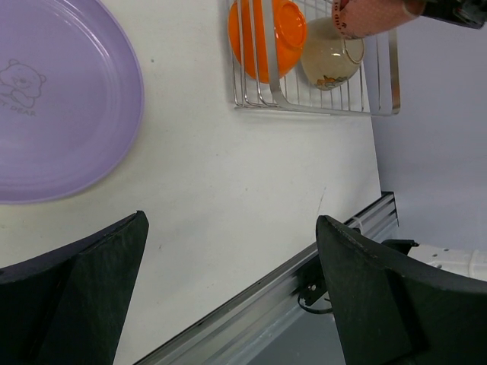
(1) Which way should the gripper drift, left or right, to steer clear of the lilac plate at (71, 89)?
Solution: right
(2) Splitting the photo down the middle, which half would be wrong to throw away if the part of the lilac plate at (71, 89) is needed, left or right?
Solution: left
